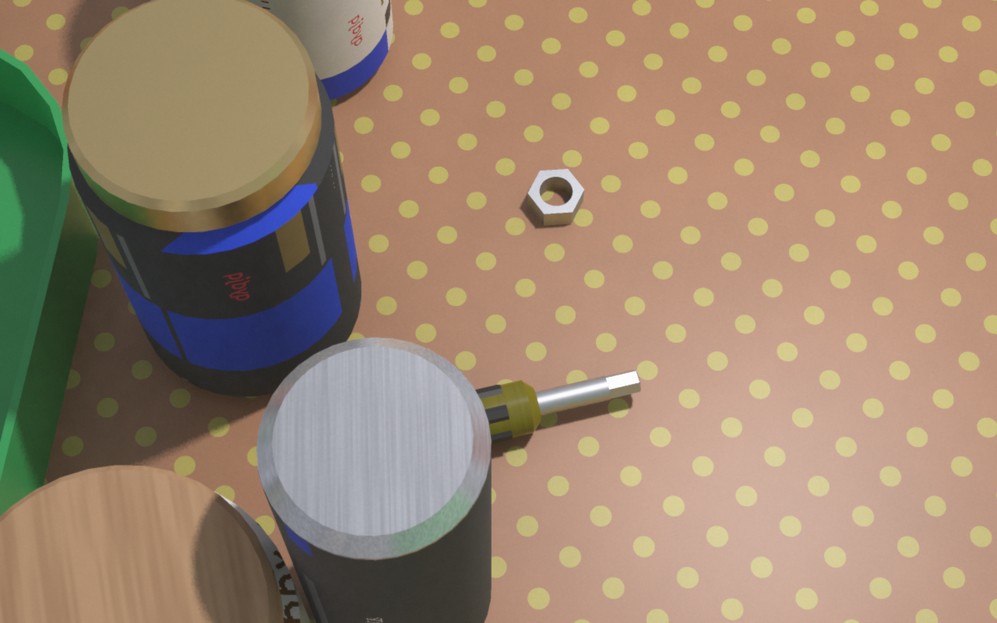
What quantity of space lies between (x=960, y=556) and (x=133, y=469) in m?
0.248

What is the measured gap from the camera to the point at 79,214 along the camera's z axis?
1.689ft

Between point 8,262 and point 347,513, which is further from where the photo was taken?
point 8,262

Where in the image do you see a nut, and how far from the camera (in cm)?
[555, 182], 54.4 cm

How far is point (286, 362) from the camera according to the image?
0.495 metres

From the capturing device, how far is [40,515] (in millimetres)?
403

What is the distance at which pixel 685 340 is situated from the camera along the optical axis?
1.726 feet

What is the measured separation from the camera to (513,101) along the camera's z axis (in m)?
0.562

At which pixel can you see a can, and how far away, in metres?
[382, 484], 0.365 metres

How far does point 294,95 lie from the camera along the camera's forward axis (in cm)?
41.7

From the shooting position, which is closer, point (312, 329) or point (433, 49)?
point (312, 329)

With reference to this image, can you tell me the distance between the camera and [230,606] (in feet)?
1.293

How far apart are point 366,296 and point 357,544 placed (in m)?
0.180

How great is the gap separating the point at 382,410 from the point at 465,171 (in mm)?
192

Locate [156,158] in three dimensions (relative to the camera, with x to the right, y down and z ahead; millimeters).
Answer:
(-85, -38, 409)

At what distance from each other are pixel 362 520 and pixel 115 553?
7.4 centimetres

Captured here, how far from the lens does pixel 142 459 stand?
1.670 feet

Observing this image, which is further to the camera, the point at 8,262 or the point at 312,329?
the point at 8,262

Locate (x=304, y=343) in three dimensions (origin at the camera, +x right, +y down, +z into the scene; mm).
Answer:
(-58, 10, 490)
